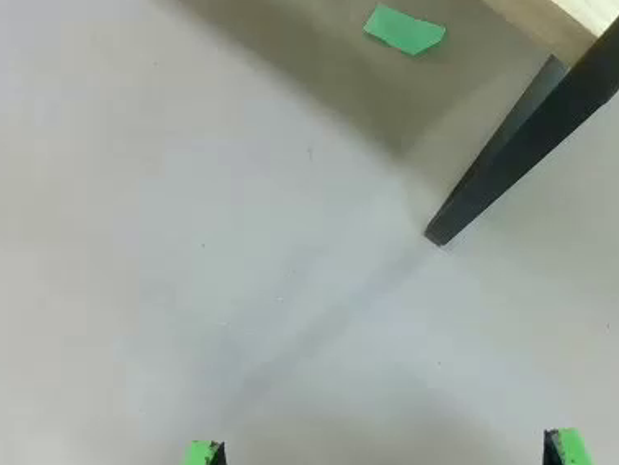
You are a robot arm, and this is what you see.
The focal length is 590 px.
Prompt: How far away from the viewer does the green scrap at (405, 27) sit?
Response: Around 11 inches

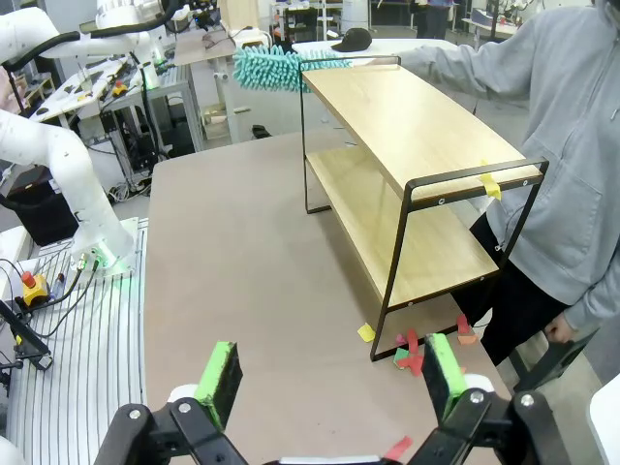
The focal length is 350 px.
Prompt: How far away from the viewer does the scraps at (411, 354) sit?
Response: Around 22 inches

